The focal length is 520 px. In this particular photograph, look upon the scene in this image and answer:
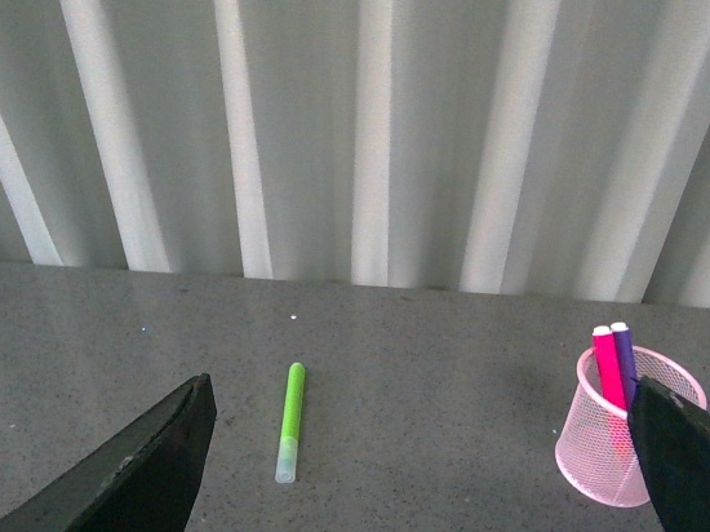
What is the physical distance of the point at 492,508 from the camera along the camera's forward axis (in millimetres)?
388

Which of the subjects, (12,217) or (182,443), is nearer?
(182,443)

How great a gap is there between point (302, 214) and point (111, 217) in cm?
26.2

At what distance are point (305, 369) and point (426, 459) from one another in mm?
160

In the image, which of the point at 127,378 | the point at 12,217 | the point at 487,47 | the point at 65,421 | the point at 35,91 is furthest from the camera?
the point at 12,217

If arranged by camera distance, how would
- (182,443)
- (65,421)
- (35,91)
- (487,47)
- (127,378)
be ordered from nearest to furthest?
(182,443), (65,421), (127,378), (487,47), (35,91)

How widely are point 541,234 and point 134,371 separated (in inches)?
19.73

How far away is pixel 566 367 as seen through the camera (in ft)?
1.784

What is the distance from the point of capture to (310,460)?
426mm

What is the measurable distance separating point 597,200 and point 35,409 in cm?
65.2

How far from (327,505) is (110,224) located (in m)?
0.508

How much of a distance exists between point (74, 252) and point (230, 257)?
8.31 inches

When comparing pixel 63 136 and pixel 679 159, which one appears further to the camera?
pixel 63 136

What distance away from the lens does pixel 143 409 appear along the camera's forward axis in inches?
18.70

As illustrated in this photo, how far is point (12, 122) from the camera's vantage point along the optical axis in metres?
0.601

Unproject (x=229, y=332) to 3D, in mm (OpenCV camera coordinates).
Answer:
(-142, 75, 583)

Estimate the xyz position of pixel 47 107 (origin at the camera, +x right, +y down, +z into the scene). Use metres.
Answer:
(-0.366, -0.188, 0.628)

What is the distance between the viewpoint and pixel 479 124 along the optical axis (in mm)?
593

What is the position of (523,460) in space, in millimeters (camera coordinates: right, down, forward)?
(145, 167, 431)

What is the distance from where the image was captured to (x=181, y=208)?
67.7 centimetres

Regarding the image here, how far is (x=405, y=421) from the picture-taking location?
467mm

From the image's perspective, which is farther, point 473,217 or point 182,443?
point 473,217

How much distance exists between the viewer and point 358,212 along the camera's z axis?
645mm
